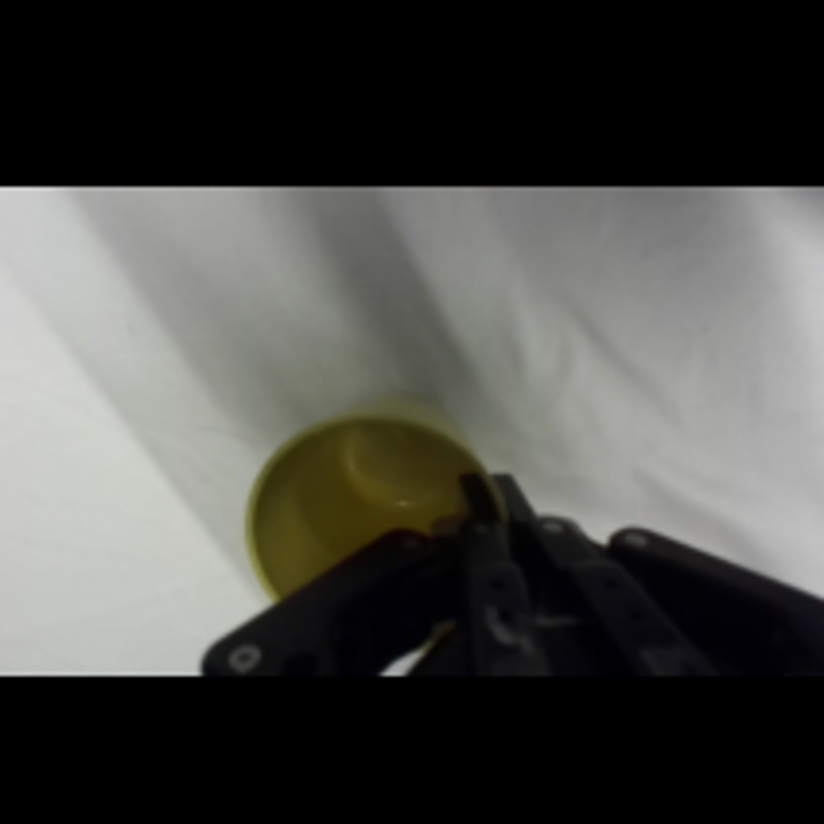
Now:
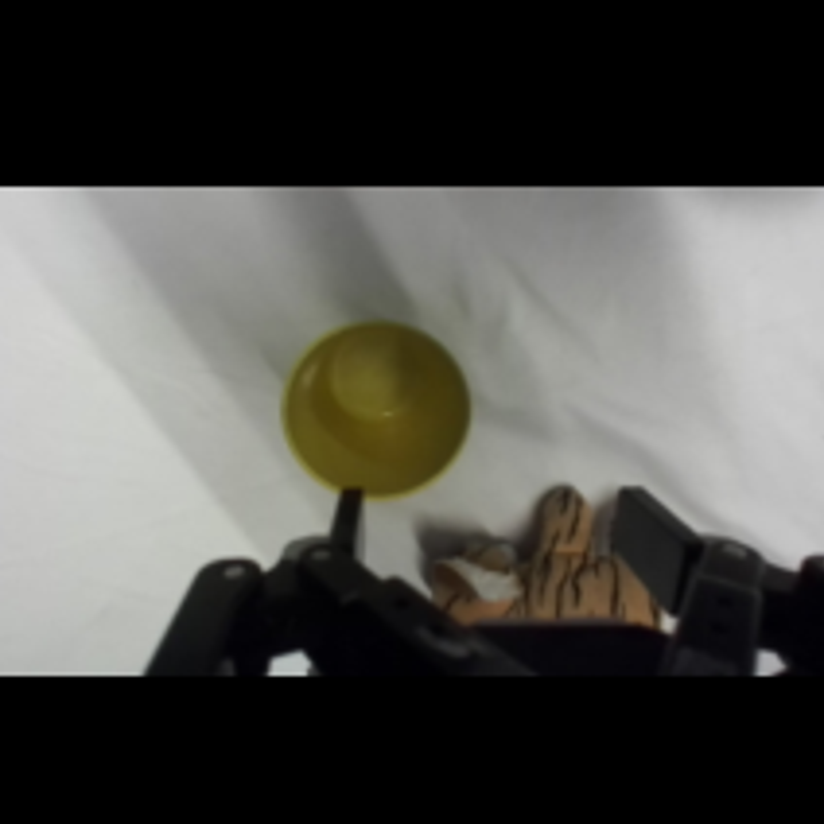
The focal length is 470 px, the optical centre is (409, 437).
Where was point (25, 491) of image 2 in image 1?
out of view
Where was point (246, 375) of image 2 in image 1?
[255, 434]
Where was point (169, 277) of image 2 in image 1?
[167, 322]
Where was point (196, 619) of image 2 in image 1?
on the gripper
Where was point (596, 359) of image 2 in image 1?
[675, 420]
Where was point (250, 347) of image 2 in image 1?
[261, 403]
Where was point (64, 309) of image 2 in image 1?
[46, 357]
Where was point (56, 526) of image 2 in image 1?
[33, 603]
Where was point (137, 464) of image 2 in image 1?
[127, 535]
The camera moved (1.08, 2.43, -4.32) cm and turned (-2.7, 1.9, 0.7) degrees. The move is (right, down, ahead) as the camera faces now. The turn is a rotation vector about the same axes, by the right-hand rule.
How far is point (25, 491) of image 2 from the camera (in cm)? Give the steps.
Match in image 1: out of view, so can't triangulate
Depth by eye ~ 28.1 cm
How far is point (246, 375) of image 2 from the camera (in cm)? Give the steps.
Match in image 1: (255, 434)
Lens distortion: small
With the camera's turn undone = (255, 434) rotated by (2.7, -1.9, -0.7) degrees = (237, 414)
Shift in y = 414 - 375 = 39 px
Pixels from centre = 414 - 437 = -23 px
Depth = (focal length * move down - pixels from centre * move ahead) / shift = (470 * 2.43 - (-23) * (-4.32)) / 39 = (1142.1 - 99.36) / 39 = 1042.74 / 39 = 26.7 cm
